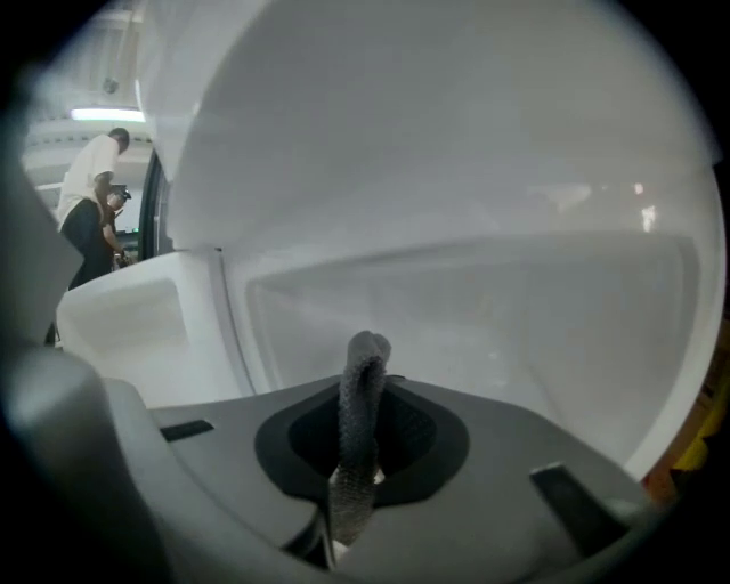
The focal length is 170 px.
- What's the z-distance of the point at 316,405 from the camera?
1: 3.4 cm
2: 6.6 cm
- 2: 6.6 cm
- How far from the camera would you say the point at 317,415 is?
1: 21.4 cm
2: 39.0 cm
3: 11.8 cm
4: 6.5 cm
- 4: 6.5 cm
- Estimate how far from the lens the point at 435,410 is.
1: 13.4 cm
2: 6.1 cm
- 2: 6.1 cm
